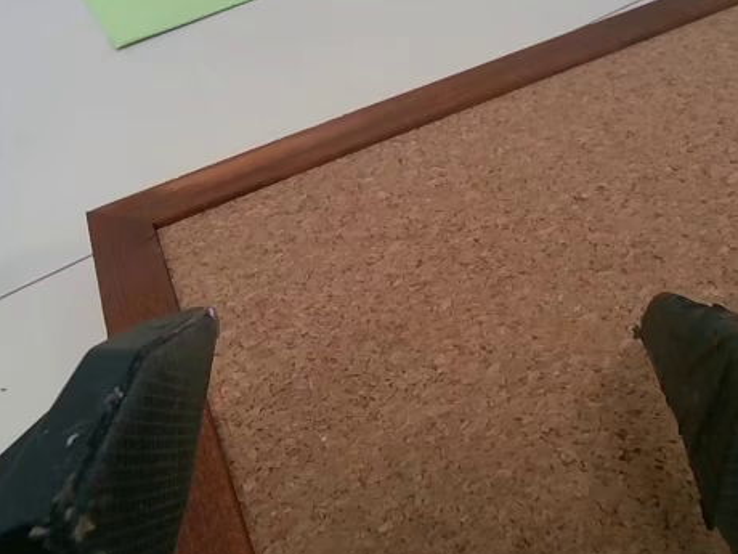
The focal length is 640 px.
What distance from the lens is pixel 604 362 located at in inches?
4.89

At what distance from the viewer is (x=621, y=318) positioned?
5.15 inches

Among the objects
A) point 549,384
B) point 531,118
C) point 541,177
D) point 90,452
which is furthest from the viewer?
point 531,118

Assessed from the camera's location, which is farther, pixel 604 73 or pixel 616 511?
pixel 604 73

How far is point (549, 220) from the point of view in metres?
0.155

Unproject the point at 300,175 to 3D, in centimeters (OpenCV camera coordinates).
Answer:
(-2.0, -3.0, 18.8)

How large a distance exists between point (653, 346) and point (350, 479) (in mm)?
58

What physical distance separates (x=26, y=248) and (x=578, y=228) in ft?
0.563

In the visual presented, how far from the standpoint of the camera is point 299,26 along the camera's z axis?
0.296 meters

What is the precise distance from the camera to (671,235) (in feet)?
0.474

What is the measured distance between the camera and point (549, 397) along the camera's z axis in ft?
0.399

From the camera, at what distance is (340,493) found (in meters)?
0.117

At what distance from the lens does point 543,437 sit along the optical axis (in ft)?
0.381

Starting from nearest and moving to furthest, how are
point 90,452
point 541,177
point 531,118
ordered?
point 90,452, point 541,177, point 531,118

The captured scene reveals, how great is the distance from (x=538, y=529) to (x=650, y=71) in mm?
150

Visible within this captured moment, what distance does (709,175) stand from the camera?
15.6 cm

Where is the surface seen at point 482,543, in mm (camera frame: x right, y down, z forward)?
(19, 45, 106)

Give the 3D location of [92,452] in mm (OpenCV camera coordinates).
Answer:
(-27, 17, 63)

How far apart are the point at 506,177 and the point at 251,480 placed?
0.330ft

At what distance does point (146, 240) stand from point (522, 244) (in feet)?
0.336

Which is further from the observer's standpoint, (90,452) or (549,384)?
(549,384)

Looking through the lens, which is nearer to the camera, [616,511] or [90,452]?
[90,452]

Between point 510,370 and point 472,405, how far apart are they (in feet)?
0.036
